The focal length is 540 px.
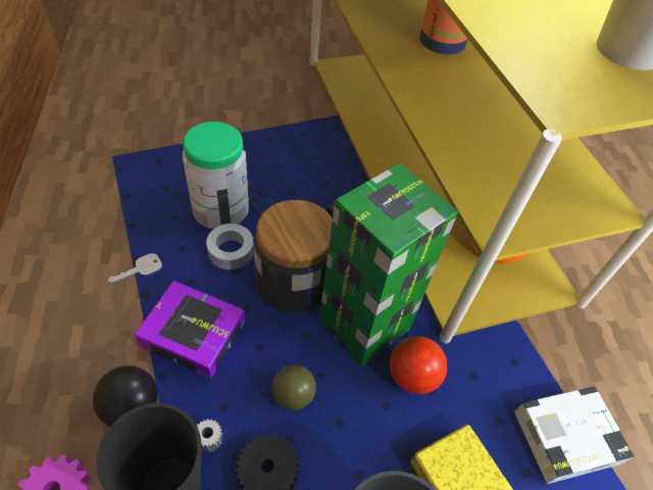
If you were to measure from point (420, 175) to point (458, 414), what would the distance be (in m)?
0.330

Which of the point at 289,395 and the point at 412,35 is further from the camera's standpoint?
the point at 412,35

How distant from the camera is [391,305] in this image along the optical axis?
49.1 cm

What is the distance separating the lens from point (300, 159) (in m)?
0.747

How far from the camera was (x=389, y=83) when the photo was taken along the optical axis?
622 millimetres

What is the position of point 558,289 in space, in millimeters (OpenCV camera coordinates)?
(274, 52, 639)

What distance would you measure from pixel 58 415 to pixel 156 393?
101mm

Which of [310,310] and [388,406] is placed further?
[310,310]

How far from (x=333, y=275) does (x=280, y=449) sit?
16.6cm

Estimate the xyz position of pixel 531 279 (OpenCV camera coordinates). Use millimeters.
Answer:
(244, 41, 645)

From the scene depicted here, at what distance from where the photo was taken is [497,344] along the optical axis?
0.595 m

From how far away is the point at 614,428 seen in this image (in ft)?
1.703

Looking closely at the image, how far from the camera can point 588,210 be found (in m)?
0.523

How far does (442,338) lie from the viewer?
587mm

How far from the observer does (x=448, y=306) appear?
61.3cm

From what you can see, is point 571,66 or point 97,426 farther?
point 97,426

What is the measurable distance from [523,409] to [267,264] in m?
0.289
